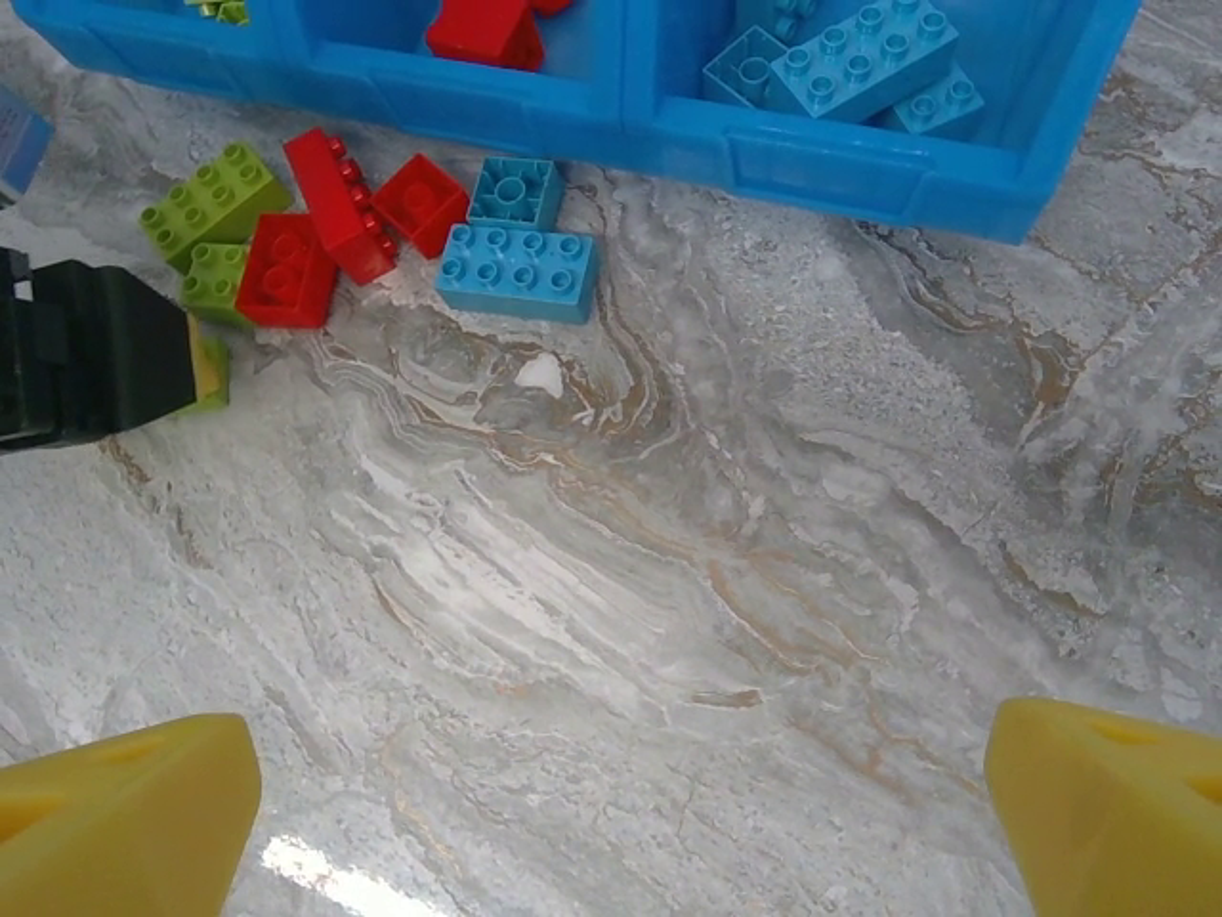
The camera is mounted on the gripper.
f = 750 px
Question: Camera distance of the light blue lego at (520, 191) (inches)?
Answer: Around 12.7 in.

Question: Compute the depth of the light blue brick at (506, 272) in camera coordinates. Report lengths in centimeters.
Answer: Roughly 31.0 cm.

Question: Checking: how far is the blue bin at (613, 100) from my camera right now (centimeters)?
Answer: About 27.3 cm from the camera.

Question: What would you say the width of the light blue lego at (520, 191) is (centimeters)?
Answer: About 3.7 cm.

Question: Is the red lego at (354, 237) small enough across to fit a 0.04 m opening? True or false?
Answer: true

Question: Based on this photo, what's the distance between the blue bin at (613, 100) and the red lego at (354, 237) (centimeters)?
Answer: It comes to 12.3 cm.

